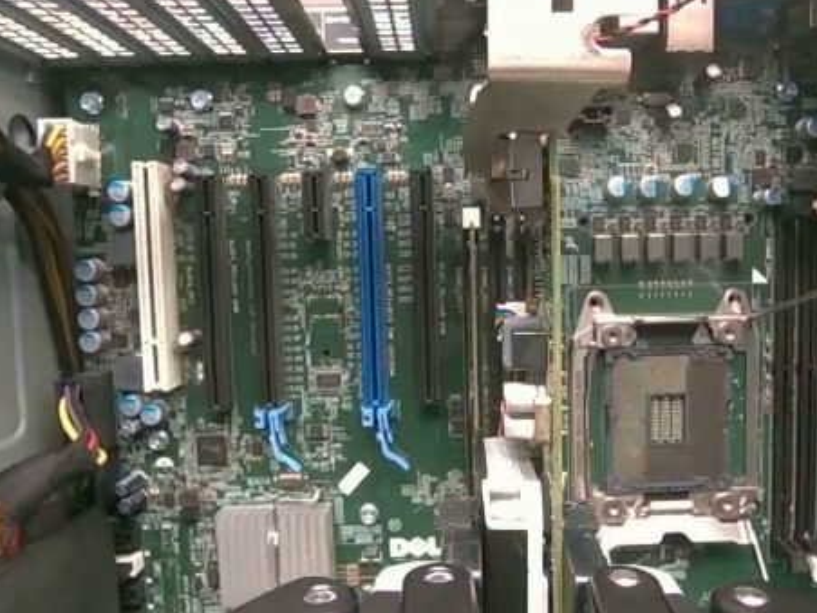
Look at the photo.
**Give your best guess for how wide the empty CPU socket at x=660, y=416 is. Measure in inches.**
1.9in, roughly.

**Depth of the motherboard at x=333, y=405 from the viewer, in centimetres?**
The camera is 28.2cm from the motherboard at x=333, y=405.

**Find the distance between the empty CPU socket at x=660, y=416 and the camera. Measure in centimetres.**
Close to 28.6cm.

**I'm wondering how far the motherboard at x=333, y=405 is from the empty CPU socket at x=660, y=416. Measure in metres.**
I'd say 0.131m.

